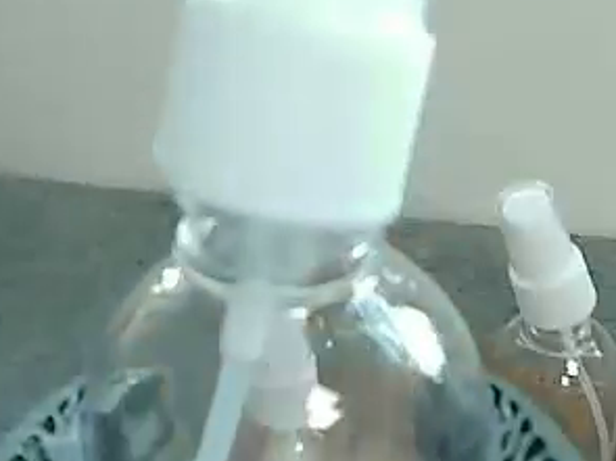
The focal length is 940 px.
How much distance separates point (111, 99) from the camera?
53.5 cm

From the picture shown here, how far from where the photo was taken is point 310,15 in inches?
3.96

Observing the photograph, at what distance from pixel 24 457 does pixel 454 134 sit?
390 mm

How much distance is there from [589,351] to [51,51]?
0.361 metres

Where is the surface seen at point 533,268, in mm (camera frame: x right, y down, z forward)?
(64, 11, 267)

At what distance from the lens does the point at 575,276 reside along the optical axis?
0.881ft

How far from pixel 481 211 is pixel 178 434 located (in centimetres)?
40.7

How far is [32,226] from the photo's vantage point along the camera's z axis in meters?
0.528

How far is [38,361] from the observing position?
43.7 centimetres

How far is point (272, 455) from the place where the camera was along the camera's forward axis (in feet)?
0.371

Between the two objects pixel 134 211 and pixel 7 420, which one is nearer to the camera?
pixel 7 420

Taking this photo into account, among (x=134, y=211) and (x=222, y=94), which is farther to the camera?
(x=134, y=211)

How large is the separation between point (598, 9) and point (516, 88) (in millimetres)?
55

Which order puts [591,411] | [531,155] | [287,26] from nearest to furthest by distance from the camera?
[287,26]
[591,411]
[531,155]

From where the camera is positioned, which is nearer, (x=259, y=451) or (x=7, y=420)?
(x=259, y=451)

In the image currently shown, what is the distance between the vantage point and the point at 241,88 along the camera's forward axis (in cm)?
10.3

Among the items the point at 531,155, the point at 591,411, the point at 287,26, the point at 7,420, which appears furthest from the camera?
the point at 531,155

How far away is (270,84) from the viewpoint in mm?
102

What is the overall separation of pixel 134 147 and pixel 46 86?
0.198 ft

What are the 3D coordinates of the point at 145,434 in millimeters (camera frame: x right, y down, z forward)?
(-20, 25, 118)

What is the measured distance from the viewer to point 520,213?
26.0cm

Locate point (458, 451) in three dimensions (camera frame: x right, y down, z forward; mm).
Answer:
(19, 28, 121)

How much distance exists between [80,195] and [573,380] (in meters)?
0.344
